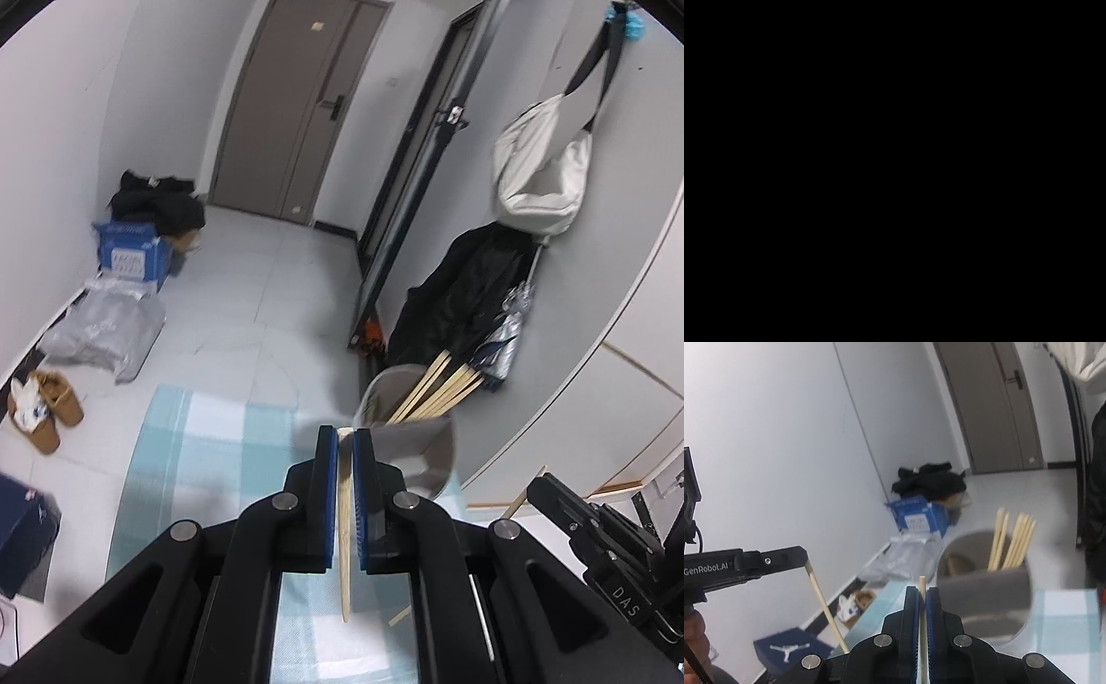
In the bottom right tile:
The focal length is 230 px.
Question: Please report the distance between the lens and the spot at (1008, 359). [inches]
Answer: 69.8 in

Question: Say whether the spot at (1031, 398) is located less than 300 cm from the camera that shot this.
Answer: yes

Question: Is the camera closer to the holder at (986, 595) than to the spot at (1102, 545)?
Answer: yes

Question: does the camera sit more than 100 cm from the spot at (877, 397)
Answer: yes

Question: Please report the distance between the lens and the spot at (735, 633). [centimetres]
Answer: 71.8 cm

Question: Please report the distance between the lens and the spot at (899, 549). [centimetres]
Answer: 129.0 cm

